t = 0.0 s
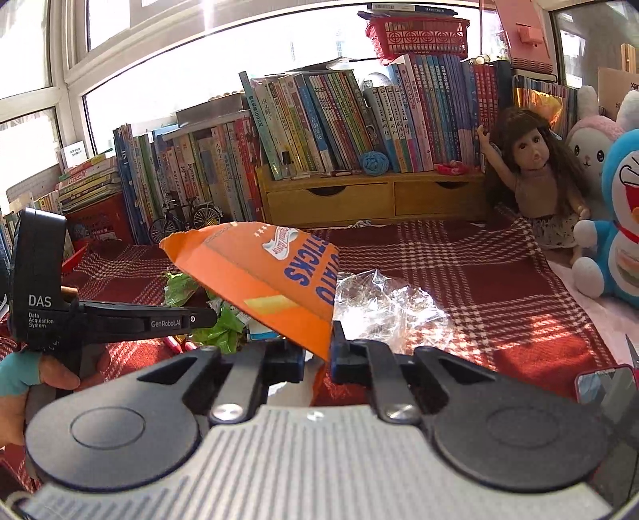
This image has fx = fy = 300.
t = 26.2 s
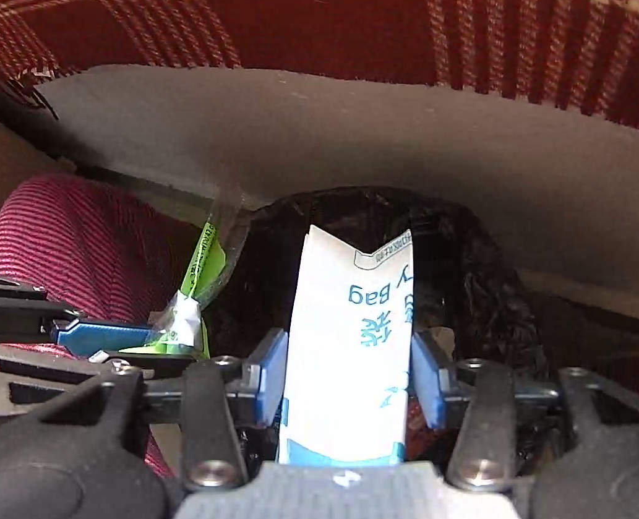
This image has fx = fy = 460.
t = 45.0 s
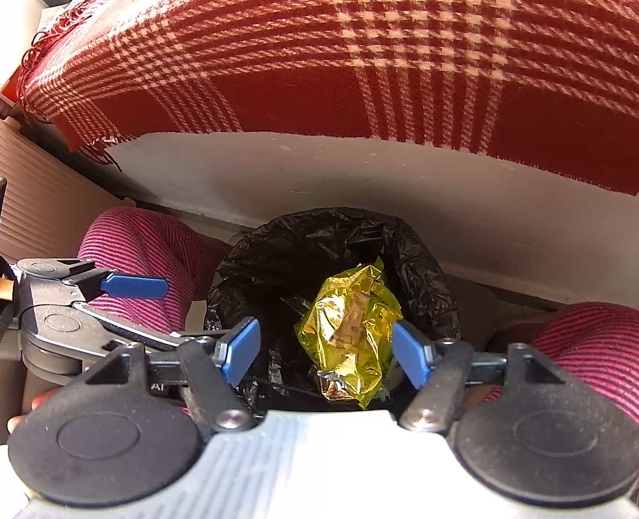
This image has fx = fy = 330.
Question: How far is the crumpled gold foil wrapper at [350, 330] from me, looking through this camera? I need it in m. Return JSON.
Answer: {"estimate_m": 0.357}

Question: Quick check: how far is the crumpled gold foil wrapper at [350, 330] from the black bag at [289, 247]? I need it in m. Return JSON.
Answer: {"estimate_m": 0.124}

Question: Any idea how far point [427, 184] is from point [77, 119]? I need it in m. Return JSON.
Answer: {"estimate_m": 0.456}

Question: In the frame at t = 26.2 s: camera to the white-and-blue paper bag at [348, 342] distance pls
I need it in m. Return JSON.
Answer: {"estimate_m": 0.149}

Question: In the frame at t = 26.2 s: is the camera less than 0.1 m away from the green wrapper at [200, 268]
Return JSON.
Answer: {"estimate": false}

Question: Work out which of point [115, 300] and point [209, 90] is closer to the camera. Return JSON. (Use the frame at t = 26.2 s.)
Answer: {"estimate": "point [115, 300]"}

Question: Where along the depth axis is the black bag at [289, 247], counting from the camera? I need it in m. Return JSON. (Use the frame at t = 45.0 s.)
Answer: {"estimate_m": 0.397}

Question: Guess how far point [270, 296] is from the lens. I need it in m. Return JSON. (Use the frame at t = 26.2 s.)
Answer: {"estimate_m": 0.418}

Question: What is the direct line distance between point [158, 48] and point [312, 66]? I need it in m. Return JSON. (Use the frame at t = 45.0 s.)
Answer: {"estimate_m": 0.127}

